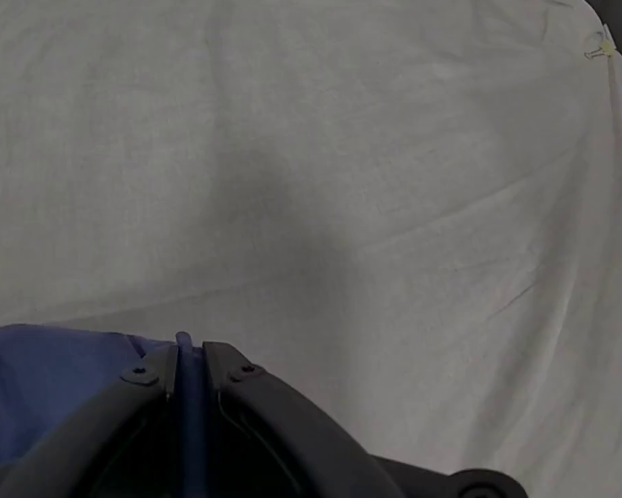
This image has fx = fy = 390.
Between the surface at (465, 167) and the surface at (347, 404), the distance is 17.6 cm.
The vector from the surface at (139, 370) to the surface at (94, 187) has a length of 17.4 cm.
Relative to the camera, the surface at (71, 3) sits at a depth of 30.4 cm.
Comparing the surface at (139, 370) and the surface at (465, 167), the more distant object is the surface at (465, 167).
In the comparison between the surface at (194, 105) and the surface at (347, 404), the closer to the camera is the surface at (347, 404).
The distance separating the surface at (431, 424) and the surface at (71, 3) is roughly 49.6 cm.
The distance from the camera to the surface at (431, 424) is 19.7 cm.
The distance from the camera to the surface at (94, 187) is 21.7 cm.
